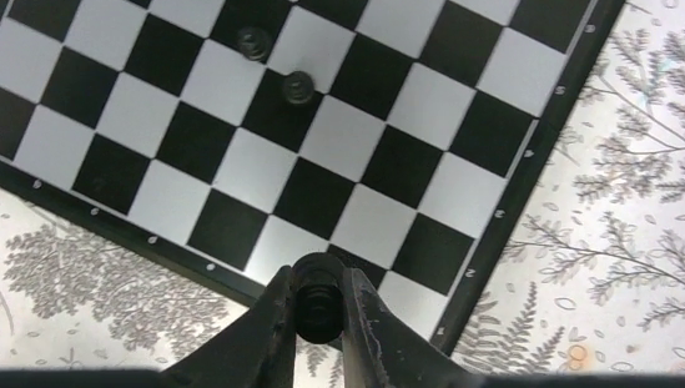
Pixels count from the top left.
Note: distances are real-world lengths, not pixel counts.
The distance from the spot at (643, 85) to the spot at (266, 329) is 25.9 centimeters.
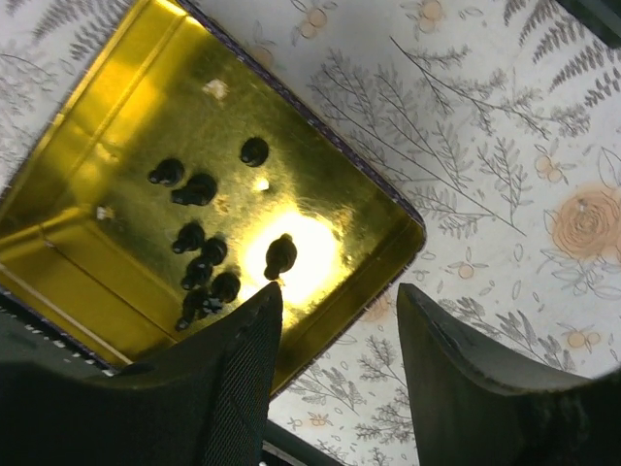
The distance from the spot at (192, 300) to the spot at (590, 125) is 25.5 centimeters.
